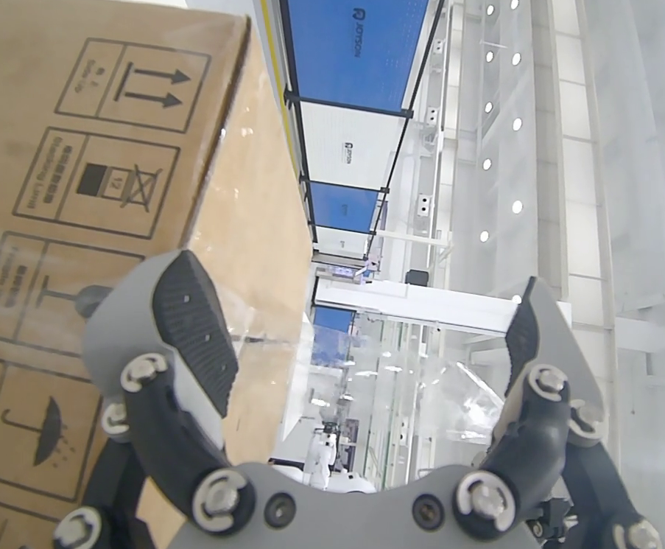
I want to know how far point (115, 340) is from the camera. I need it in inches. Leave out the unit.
3.1

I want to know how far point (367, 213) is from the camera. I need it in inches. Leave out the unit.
195.8

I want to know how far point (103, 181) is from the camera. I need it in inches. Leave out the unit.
4.5

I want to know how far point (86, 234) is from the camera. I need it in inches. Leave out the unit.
4.4

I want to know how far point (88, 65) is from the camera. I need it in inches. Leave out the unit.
4.9

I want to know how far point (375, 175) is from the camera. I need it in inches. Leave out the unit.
157.9

